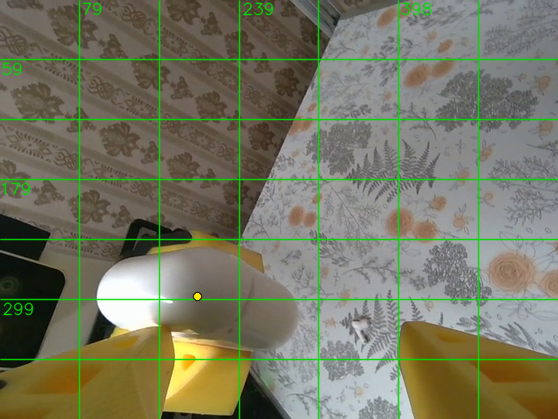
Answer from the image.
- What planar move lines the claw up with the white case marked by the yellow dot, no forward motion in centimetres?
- Move the gripper 2.2 centimeters left and 1.8 centimeters up.
